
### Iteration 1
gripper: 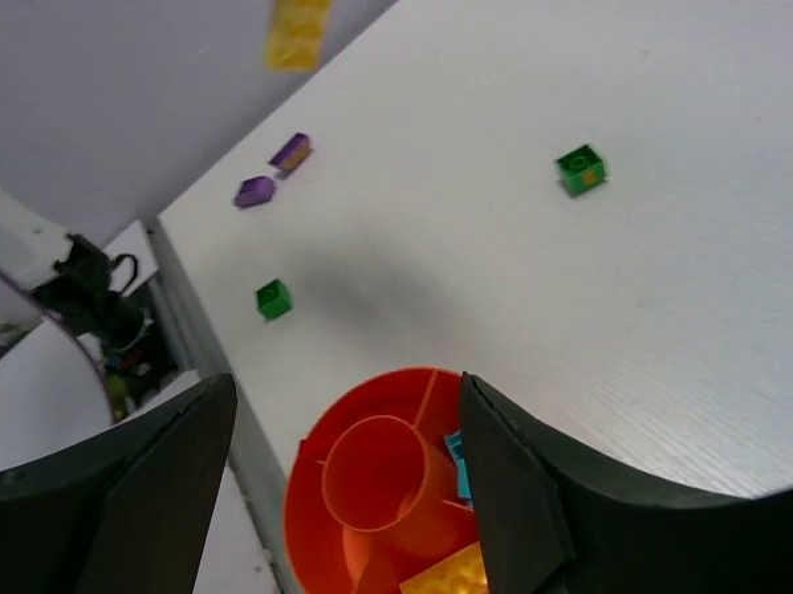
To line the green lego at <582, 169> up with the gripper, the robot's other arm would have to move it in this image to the left.
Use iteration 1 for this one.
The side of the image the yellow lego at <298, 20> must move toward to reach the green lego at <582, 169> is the right.

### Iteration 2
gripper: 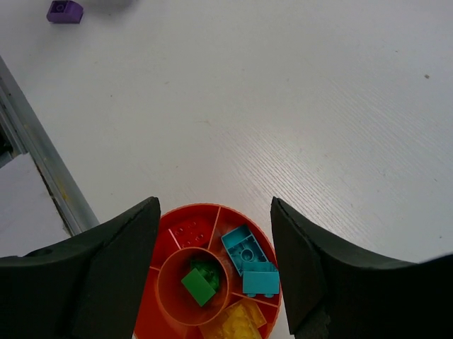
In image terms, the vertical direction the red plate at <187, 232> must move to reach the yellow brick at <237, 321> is down.
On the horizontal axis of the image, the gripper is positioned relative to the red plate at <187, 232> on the right.
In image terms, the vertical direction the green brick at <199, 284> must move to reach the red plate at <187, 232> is up.
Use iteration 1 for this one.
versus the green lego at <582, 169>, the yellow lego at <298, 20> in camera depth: closer
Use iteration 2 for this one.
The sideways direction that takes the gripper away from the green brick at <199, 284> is right.
